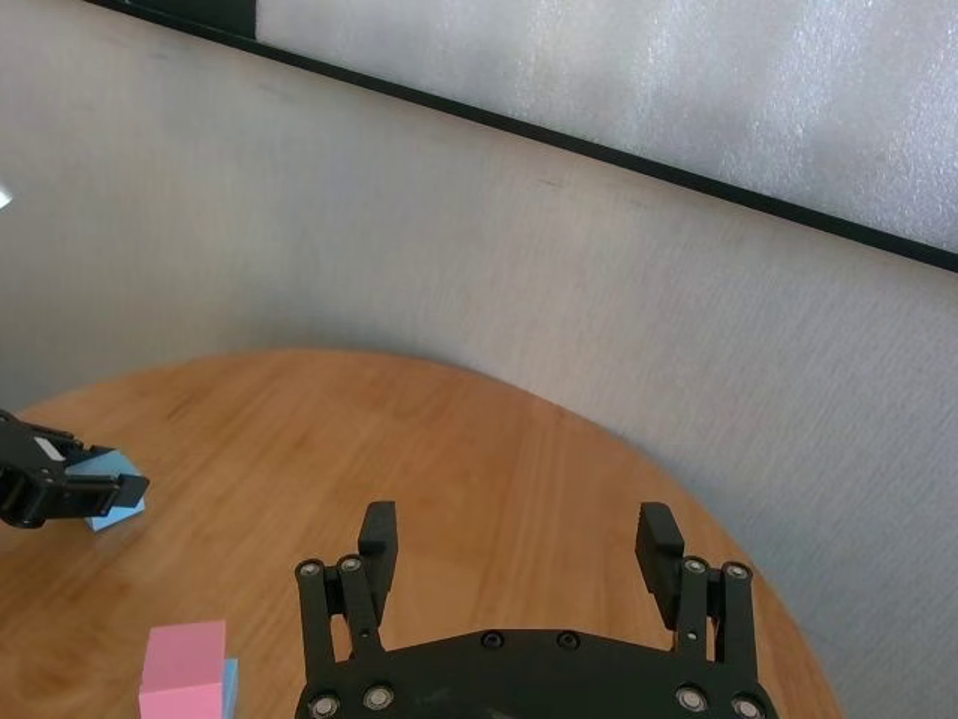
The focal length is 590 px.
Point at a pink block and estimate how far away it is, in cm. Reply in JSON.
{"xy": [181, 688], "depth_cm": 23.4}
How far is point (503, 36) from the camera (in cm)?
46.6
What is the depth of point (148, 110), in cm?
70.1
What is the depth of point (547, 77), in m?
0.46
